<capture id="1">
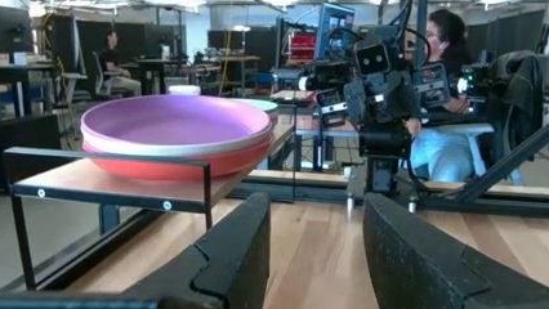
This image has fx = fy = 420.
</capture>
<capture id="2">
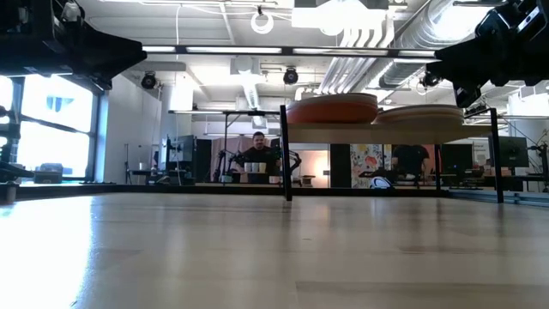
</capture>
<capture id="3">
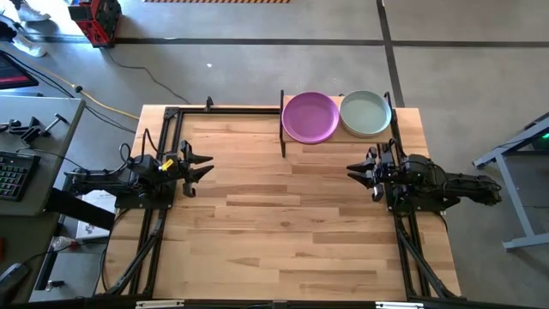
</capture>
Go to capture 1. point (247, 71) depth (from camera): 188.5 inches
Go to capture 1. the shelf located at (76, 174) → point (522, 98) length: 84.3 inches
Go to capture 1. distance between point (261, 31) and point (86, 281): 176.1 inches
